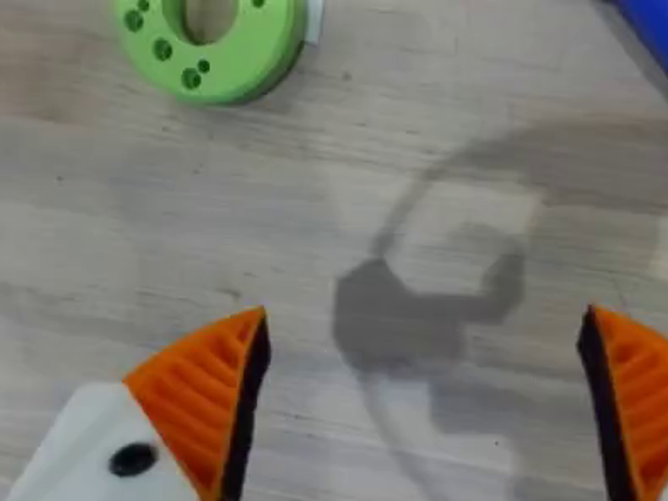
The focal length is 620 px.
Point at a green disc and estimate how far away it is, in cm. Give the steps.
Position in the image: (220, 73)
Edges: (127, 51), (298, 51)
Span in pixels = 298 - 127 = 171 px
Actual span ≈ 8.2 cm
Distance = focal length * actual span / span in pixels = 620 * 8.2 / 171 = 29.7 cm
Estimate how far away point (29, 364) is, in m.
0.355
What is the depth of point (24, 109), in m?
0.329
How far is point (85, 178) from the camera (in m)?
0.332
